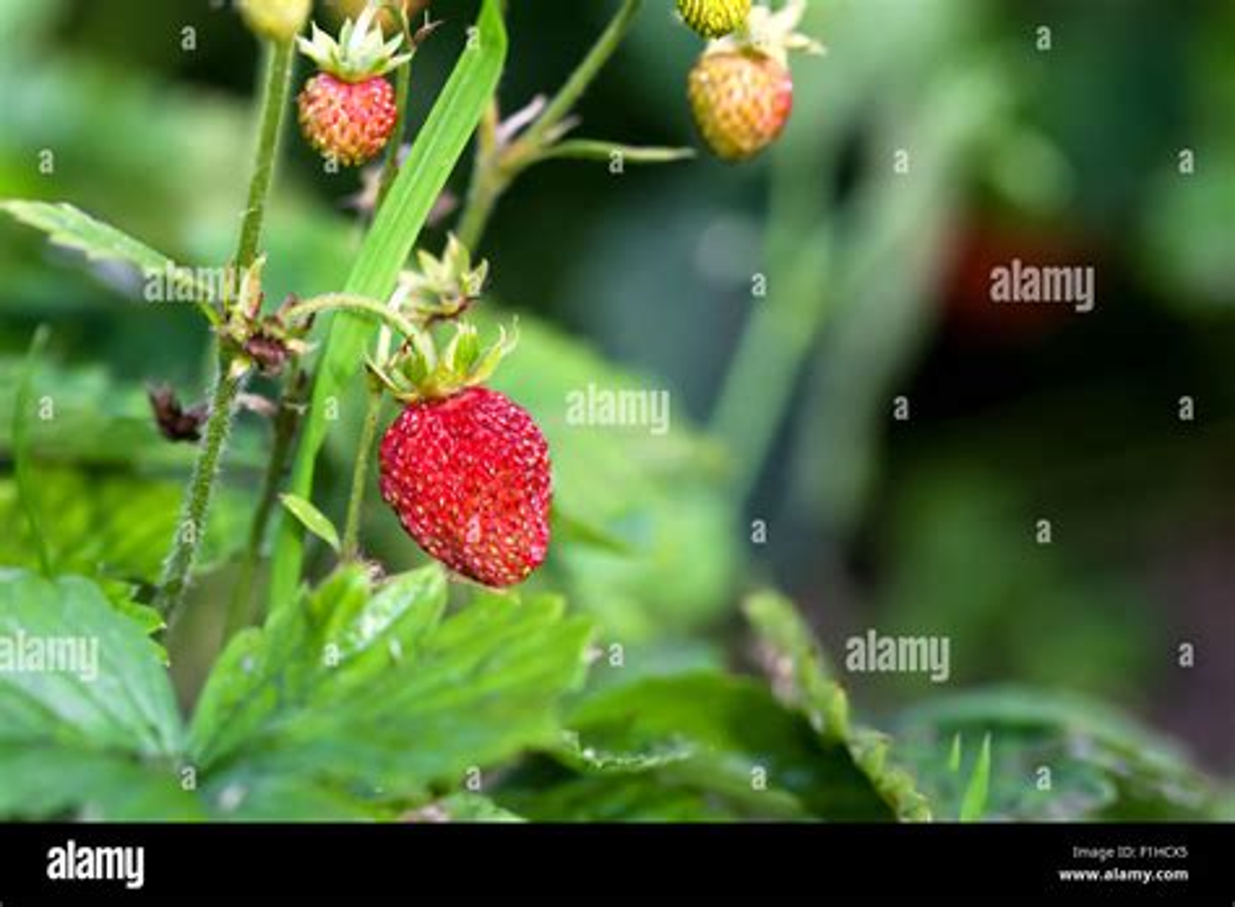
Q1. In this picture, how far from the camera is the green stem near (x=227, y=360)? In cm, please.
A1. 25.2

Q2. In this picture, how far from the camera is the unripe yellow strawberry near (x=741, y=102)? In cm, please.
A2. 28.2

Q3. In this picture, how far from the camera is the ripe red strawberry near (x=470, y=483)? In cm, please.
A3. 26.1

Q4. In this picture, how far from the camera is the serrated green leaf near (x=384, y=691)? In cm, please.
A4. 24.3

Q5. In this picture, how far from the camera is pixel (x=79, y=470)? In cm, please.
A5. 31.2

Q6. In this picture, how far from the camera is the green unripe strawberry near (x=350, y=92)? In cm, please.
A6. 25.6

